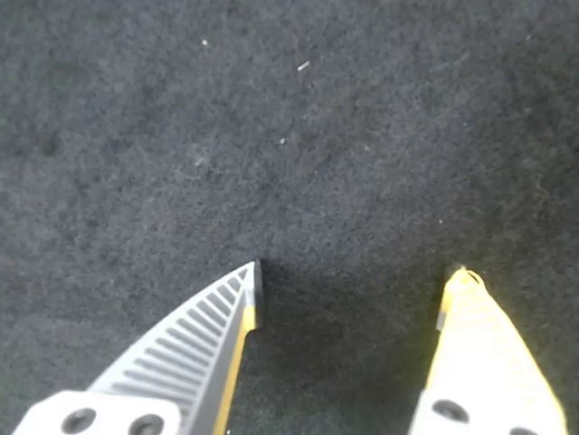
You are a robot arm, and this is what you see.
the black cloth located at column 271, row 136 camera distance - 11.8 cm.
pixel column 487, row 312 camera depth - 10.1 cm.
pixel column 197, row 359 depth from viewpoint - 8.9 cm.
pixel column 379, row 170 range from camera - 11.9 cm.
